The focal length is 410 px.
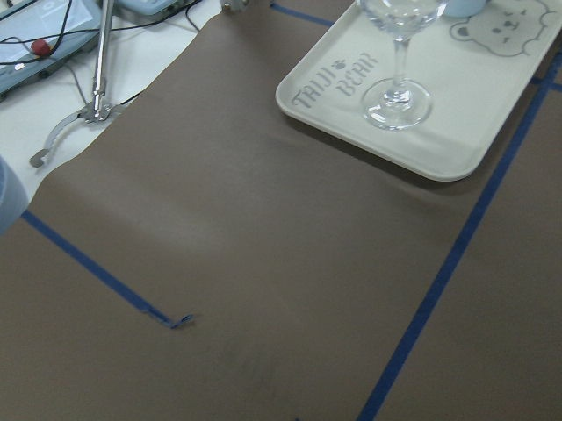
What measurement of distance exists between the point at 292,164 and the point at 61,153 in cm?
40.3

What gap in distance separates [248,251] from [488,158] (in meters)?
0.239

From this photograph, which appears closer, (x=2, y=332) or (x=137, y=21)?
(x=2, y=332)

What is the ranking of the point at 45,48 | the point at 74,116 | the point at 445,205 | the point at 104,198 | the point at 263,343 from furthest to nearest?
the point at 45,48, the point at 74,116, the point at 104,198, the point at 445,205, the point at 263,343

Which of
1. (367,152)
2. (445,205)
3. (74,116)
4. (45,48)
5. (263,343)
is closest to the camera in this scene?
(263,343)

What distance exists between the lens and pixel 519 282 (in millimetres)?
321

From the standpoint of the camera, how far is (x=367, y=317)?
33.0cm

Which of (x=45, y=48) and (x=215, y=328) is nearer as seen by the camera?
(x=215, y=328)

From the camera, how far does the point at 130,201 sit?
0.430 metres

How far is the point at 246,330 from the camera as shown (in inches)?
13.47

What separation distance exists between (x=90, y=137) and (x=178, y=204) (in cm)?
30.1

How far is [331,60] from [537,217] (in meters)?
0.274

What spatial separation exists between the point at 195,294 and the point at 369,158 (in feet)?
0.690

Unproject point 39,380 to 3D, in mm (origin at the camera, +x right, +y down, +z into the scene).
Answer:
(-209, 145, 353)

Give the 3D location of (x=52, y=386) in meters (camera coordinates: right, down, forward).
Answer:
(-0.196, 0.149, 0.348)

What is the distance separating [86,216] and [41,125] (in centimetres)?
32.5

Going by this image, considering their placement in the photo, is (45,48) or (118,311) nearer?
(118,311)

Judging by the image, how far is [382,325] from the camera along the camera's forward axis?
1.064 feet

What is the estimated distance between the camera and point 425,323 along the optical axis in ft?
1.049

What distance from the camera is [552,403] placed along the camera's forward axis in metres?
0.279

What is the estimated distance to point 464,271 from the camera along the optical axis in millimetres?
333

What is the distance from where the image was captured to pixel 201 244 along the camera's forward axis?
1.277ft

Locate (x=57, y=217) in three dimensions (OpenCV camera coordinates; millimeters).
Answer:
(-239, 5, 436)
